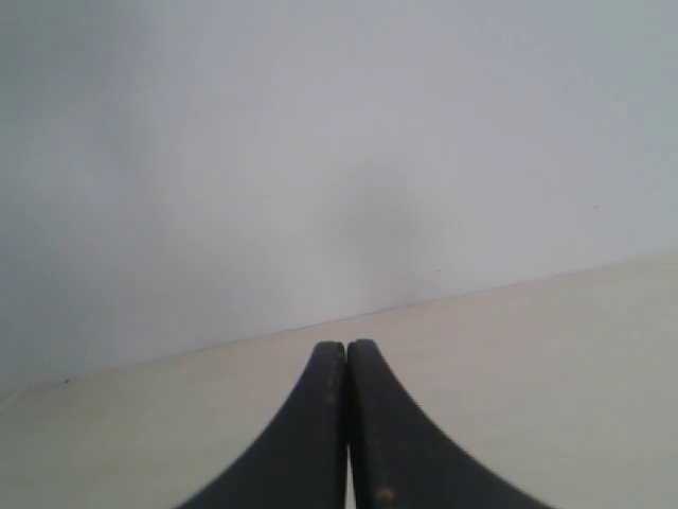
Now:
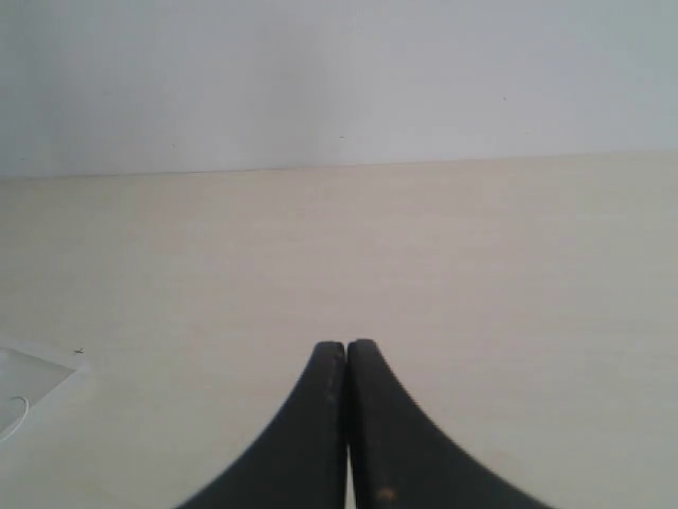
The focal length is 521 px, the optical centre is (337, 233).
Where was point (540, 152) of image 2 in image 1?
[661, 247]
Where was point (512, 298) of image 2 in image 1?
[668, 421]
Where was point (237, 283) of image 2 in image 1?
hidden
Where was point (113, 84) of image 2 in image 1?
[236, 259]
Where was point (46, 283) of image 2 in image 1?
[196, 456]
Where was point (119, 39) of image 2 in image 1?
[237, 222]
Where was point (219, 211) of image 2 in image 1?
hidden
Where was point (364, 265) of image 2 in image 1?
[495, 401]
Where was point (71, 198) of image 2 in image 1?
[210, 367]
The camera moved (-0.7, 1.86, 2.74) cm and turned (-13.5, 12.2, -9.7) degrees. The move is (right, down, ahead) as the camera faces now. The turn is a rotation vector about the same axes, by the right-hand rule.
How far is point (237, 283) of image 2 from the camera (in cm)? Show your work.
Same point in image 1: hidden, so can't triangulate
Depth by eye ≈ 52.0 cm
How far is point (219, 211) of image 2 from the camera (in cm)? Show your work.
Same point in image 1: hidden, so can't triangulate
Depth by eye ≈ 66.1 cm
